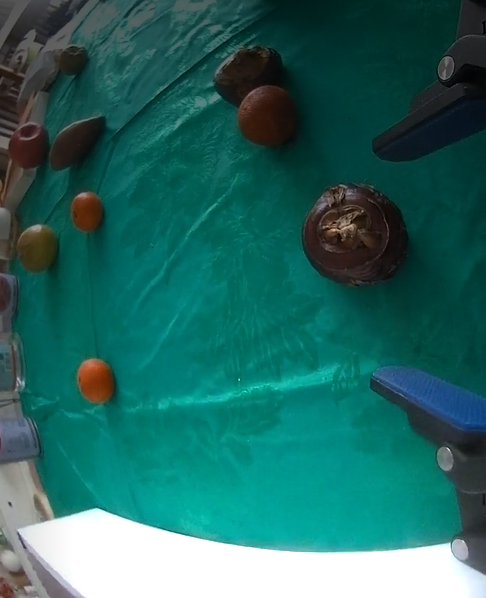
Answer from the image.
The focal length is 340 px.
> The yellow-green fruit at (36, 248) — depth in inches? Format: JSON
{"estimate_in": 12.4}
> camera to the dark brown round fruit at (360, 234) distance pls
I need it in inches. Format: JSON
{"estimate_in": 4.6}
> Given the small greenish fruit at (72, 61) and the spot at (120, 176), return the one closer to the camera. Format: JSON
{"estimate": "spot at (120, 176)"}
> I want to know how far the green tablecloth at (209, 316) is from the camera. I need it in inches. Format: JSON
{"estimate_in": 7.6}
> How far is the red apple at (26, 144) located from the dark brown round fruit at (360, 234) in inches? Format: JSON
{"estimate_in": 19.0}
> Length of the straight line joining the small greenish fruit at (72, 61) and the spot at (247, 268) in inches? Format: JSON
{"estimate_in": 18.0}
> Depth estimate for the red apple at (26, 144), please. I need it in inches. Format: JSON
{"estimate_in": 14.9}
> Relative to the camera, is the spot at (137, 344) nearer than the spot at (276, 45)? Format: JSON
{"estimate": false}
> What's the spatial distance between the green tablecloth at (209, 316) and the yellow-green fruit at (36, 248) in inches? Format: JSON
{"estimate_in": 9.6}
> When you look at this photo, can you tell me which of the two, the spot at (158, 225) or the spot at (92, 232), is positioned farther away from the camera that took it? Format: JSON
{"estimate": "spot at (92, 232)"}
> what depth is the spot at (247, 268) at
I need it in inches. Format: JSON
{"estimate_in": 7.0}
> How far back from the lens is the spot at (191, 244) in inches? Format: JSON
{"estimate_in": 8.1}
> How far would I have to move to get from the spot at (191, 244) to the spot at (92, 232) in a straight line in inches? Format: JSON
{"estimate_in": 5.5}
